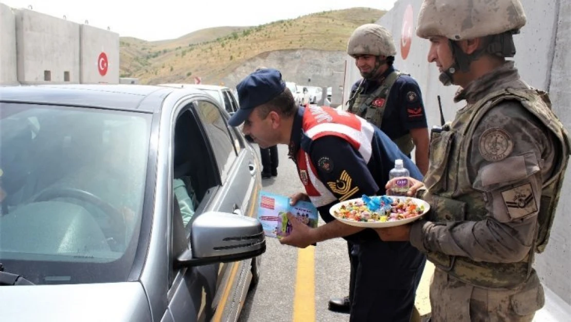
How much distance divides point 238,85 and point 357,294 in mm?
1103

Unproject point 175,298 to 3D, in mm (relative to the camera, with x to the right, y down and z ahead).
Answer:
(-377, 469, 1735)

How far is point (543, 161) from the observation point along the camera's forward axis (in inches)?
59.8

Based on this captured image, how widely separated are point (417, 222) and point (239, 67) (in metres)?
50.1

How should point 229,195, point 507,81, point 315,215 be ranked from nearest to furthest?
point 507,81 < point 315,215 < point 229,195

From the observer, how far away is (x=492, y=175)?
1.50 metres

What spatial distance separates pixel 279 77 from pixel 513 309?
1.33 meters

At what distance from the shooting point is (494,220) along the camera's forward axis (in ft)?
5.10

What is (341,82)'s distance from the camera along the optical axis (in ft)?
97.8

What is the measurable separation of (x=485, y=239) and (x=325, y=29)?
7767 cm

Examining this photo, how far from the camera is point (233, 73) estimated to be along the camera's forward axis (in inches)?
1965

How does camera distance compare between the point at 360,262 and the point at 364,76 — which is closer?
the point at 360,262

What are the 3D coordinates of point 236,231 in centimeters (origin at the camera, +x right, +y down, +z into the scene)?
(-18, 26, 188)

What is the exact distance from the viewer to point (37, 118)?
2283mm

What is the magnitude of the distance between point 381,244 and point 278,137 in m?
0.67

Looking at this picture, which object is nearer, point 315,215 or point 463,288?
point 463,288

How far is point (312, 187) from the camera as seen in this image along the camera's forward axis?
2.17 m

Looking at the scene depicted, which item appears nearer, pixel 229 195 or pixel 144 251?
pixel 144 251

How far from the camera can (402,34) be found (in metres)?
9.47

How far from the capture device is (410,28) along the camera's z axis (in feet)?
28.1

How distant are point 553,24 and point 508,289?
2458mm

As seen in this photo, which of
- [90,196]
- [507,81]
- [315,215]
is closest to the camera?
[507,81]

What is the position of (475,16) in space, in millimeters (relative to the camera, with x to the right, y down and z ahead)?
(631, -481, 1685)
